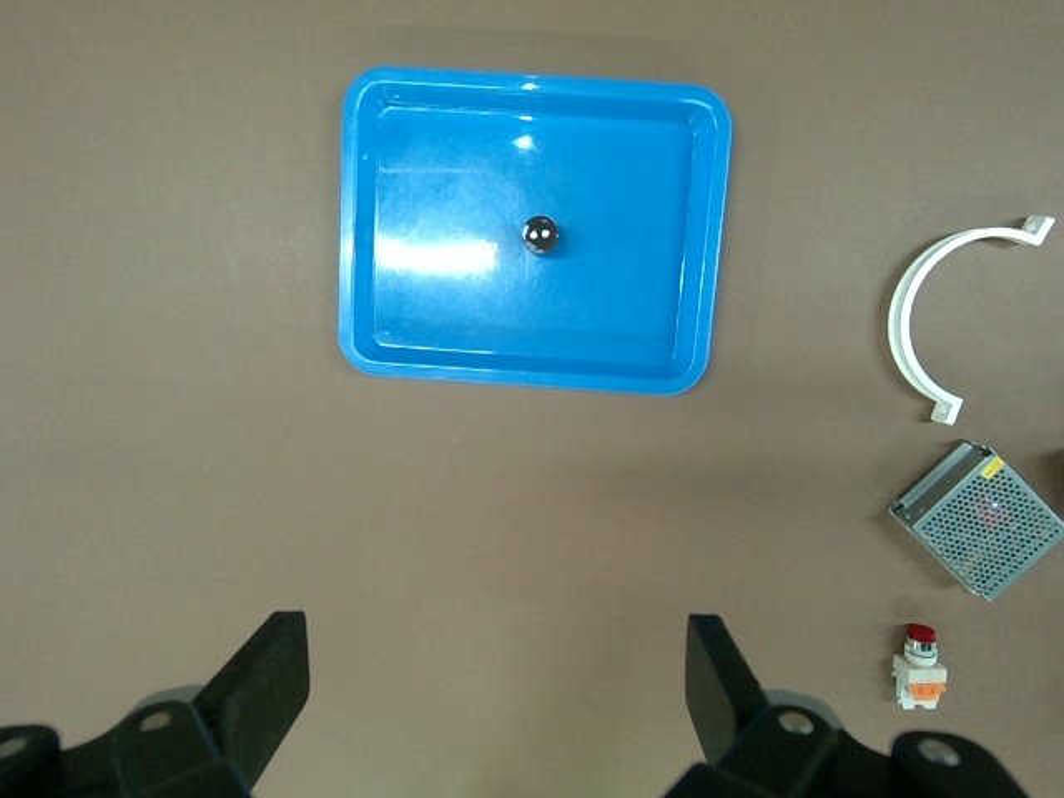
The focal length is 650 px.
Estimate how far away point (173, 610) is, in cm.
65.7
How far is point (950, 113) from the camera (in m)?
0.57
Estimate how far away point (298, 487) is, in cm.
63.4
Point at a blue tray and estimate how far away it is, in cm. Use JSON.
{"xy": [456, 157], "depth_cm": 58.0}
